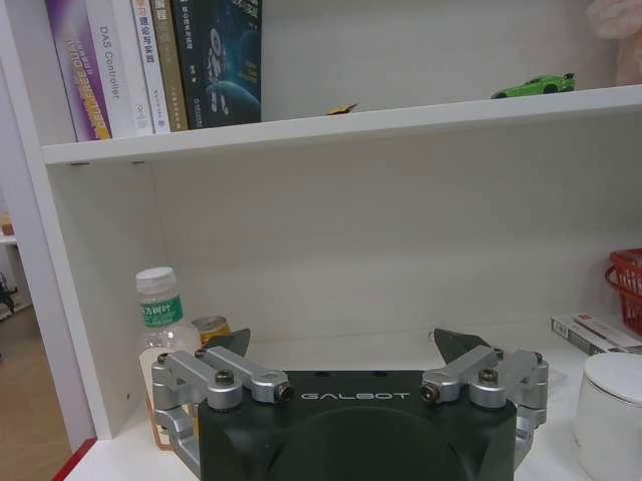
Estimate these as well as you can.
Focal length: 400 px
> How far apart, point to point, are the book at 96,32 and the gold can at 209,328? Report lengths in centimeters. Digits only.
38.3
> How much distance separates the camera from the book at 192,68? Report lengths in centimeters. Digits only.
42.9
